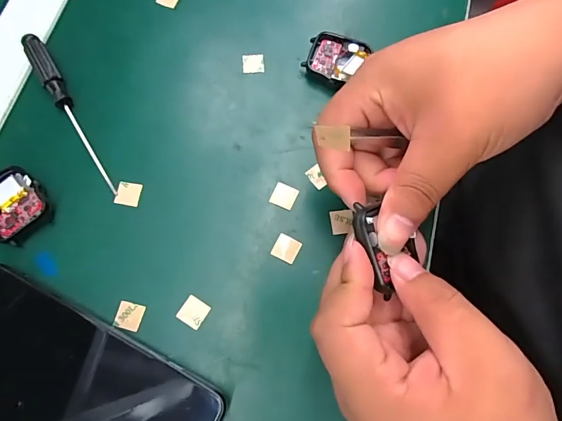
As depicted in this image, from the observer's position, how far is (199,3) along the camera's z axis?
1.005 ft

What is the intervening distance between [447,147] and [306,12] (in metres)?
0.181

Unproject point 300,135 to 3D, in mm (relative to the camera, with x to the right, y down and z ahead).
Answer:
(13, -52, 274)

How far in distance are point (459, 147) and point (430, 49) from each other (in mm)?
48

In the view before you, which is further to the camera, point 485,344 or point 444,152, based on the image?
point 444,152

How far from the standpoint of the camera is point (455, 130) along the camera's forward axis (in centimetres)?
18.1

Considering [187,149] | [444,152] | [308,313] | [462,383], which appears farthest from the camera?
[187,149]

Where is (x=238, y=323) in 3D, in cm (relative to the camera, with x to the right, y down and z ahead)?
(-2.5, 6.8, 23.8)

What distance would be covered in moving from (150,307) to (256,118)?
0.143m

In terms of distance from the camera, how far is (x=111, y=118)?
0.889 feet

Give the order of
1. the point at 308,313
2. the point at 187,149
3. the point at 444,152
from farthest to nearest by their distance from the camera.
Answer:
the point at 187,149 > the point at 308,313 > the point at 444,152

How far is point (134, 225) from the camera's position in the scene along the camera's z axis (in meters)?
0.254

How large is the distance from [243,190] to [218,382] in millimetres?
118

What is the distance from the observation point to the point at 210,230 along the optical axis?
0.254m

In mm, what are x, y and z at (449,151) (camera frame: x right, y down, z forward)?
(78, -27, 183)

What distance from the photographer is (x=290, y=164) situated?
0.881 feet

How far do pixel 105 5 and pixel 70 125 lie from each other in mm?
105

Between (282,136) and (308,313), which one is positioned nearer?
(308,313)

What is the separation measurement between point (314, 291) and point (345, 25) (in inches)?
7.74

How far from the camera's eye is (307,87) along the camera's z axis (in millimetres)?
287

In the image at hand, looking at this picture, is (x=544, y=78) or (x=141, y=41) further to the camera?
(x=141, y=41)

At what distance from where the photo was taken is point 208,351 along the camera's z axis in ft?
0.763

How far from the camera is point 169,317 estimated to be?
0.776 feet
